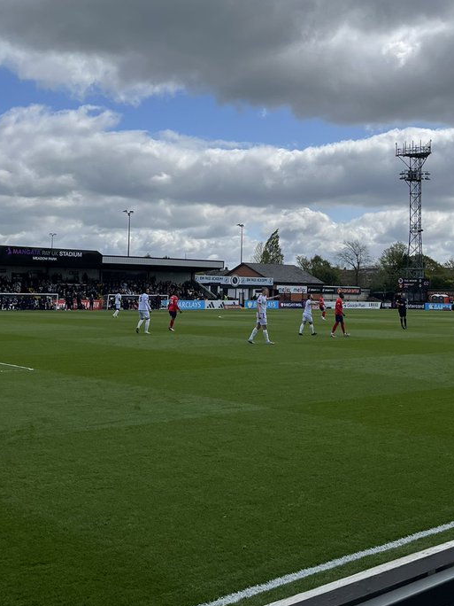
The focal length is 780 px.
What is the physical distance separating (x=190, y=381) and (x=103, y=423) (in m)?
5.06

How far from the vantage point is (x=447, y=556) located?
3704mm

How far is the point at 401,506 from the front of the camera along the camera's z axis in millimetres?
7682

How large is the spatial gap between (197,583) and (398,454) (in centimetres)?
483

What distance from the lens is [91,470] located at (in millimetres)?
9123

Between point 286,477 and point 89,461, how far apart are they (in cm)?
241

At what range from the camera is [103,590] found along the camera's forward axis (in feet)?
18.7

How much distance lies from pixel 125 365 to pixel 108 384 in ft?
12.4

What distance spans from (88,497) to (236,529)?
1.78 metres

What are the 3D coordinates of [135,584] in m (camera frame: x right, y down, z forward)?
(-0.64, 1.99, 5.81)

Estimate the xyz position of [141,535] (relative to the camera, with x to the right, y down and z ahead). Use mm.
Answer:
(-722, 1968, 6909)

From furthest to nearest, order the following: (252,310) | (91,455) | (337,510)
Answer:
(252,310)
(91,455)
(337,510)

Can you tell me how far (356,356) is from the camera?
75.1 ft

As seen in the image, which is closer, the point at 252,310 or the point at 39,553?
the point at 39,553

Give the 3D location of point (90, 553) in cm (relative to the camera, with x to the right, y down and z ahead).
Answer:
(-107, 197, 647)

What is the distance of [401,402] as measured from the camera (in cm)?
1415

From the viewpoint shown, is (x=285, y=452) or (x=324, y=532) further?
(x=285, y=452)

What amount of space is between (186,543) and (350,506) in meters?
1.84

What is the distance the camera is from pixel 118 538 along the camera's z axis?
6828 millimetres

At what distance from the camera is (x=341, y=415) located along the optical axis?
12793mm

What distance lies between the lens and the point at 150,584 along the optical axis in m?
5.80

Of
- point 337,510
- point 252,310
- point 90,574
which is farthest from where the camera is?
point 252,310
